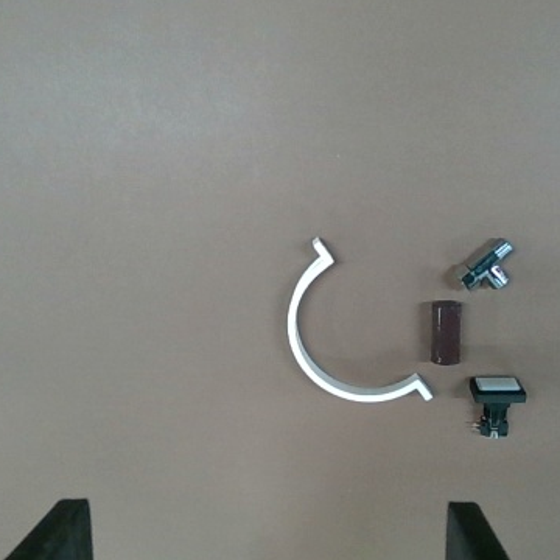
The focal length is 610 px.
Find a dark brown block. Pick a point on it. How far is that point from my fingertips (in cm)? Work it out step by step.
Where the fingertips would meet: at (268, 536), depth ≈ 16.4 cm
Dark brown block: at (447, 332), depth ≈ 59.7 cm
Forward = object depth - fingertip depth = 59.7 - 16.4 = 43.3 cm
Right of the fingertips ≈ 14.9 cm
Down from the fingertips ≈ -3.9 cm
Distance = √(forward² + right² + down²) = √(43.3² + 14.9² + (-3.9)²) = 46.0 cm
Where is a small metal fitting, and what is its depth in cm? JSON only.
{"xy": [486, 262], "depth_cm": 58.8}
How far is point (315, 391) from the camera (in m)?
0.644
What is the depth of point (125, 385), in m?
0.655
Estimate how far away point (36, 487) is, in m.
0.689
